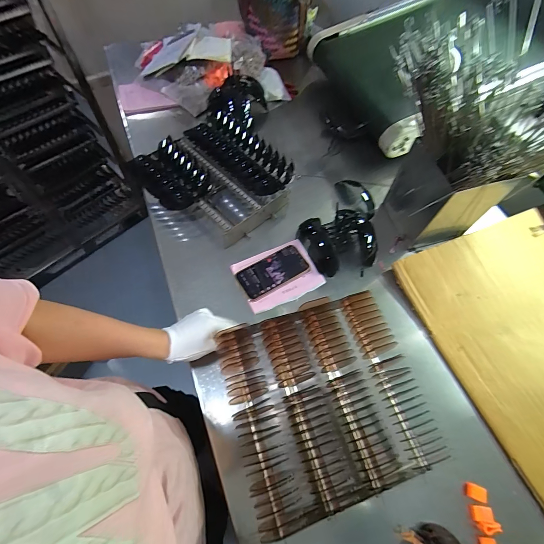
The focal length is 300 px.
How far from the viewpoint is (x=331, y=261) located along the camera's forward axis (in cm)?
67.4

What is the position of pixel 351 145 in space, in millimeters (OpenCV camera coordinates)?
(233, -373, 887)

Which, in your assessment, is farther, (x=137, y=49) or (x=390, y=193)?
(x=137, y=49)

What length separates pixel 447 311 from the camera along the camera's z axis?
639 mm

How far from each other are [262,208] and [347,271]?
0.243 m

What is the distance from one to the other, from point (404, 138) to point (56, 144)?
1297 millimetres

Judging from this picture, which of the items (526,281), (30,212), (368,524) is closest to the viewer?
(368,524)

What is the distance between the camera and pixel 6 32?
2.828ft

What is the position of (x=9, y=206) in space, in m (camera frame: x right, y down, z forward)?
(-1.080, -0.270, 1.241)

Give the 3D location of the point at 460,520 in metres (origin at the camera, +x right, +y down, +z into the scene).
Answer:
(0.305, 0.403, 0.489)

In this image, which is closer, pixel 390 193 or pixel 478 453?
pixel 478 453

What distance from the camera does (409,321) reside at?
643mm

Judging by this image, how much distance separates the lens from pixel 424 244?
0.733 m

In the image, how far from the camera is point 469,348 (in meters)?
0.612

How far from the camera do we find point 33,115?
42.96 inches

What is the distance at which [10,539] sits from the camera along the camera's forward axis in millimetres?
178

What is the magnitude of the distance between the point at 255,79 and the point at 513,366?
3.220 feet

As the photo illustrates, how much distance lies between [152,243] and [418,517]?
1562 millimetres

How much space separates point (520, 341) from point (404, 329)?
0.228 meters

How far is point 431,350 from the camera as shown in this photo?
0.615m

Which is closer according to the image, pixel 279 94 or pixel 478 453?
pixel 478 453

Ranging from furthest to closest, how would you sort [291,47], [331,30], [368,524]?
[291,47], [331,30], [368,524]

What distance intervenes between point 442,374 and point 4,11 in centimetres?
141.3
